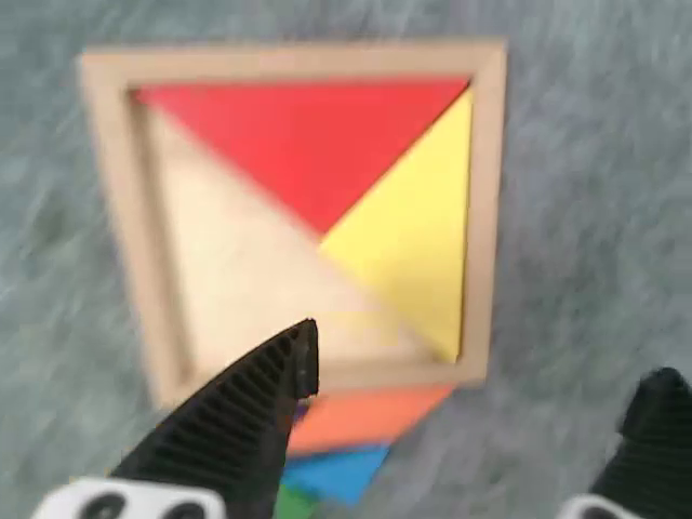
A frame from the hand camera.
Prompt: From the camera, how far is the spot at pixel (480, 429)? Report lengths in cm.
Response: About 20.7 centimetres from the camera.

